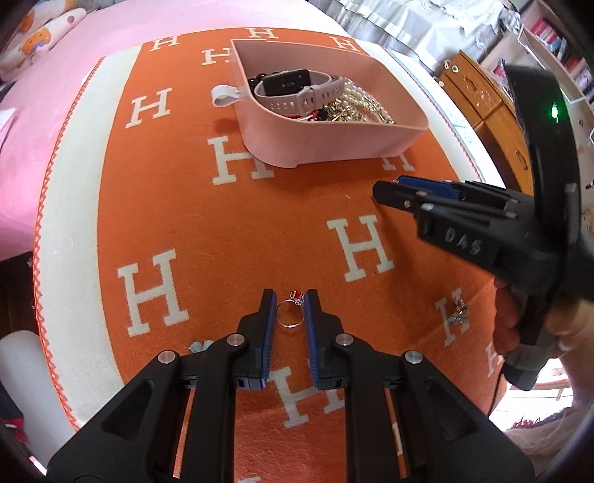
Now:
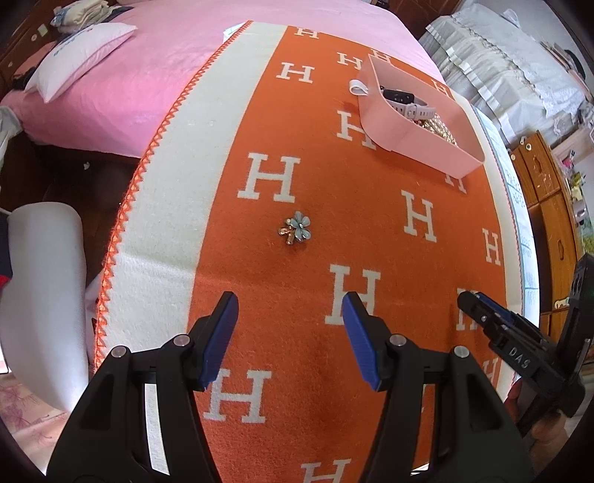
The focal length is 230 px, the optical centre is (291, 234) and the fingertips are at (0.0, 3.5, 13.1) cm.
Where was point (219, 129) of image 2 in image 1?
[81, 247]
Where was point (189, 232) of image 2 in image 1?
[113, 391]
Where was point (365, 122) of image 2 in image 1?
[248, 139]
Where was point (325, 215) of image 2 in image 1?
[232, 318]
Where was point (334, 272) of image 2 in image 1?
[272, 380]
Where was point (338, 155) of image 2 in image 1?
[223, 216]
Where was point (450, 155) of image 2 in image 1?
[381, 136]
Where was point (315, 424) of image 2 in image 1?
out of view
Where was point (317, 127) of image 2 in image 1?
[186, 184]
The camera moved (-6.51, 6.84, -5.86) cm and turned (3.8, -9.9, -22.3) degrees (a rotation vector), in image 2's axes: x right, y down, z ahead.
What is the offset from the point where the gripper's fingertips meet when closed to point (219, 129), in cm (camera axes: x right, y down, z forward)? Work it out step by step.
Match in image 1: (81, 247)
Lens distortion: too large to triangulate
Depth ~ 21.3 cm
Right of the camera ~ -7.5 cm
Down from the camera ~ -10.9 cm
From the fingertips = (right, down, depth) - fingertips = (-7.5, -10.9, 21.3) - (0.0, 3.5, 13.1) = (-7.5, -14.4, 8.2) cm
Would the fingertips close on that exact spot? no
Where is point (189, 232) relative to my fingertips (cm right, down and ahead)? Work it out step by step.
Match in image 1: (113, 391)
Lens distortion: too large to triangulate
Depth ~ 17.6 cm
Right of the camera ~ -8.4 cm
Down from the camera ~ -0.2 cm
From the fingertips = (right, down, depth) - fingertips = (-8.4, -0.2, 17.6) - (0.0, 3.5, 13.1) = (-8.4, -3.7, 4.5) cm
Would the fingertips close on that exact spot? no
